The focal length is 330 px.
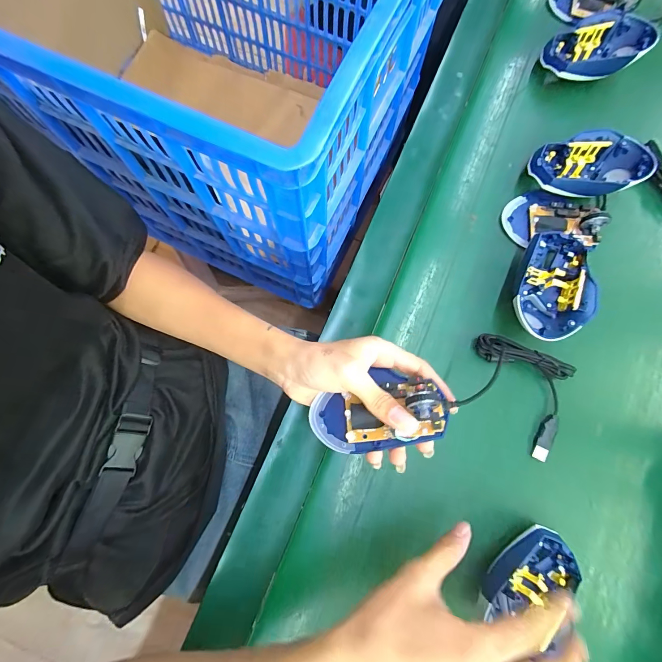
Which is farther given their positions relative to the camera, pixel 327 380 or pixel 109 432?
pixel 109 432

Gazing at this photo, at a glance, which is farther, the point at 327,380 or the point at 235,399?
the point at 235,399

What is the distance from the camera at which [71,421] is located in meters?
0.288

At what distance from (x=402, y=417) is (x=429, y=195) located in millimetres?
271

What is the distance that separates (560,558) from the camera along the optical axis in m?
0.300

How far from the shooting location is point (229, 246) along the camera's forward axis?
51.5 cm

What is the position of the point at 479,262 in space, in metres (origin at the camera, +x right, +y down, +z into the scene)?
(0.171, -0.079, 0.383)

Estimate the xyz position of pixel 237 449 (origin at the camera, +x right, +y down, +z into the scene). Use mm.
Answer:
(-108, 137, 384)

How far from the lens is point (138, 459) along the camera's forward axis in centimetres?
32.0

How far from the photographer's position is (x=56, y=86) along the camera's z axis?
28.4 centimetres

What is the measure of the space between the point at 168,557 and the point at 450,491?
312 millimetres

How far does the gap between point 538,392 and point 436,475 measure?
0.140 m

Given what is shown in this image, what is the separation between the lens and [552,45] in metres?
0.410

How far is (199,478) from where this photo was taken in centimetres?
37.0

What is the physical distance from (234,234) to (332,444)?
12.54 inches

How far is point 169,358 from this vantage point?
369 millimetres

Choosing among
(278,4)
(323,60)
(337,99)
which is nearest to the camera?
(337,99)

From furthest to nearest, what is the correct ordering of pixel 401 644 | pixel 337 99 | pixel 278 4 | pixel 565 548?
pixel 278 4 > pixel 565 548 > pixel 337 99 > pixel 401 644

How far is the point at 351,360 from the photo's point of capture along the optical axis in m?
0.273

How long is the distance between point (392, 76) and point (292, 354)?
38.3 centimetres

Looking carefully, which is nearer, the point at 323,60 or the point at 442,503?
the point at 442,503

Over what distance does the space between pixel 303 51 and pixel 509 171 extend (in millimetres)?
510

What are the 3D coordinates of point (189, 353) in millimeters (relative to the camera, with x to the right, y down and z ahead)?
(-163, 26, 384)
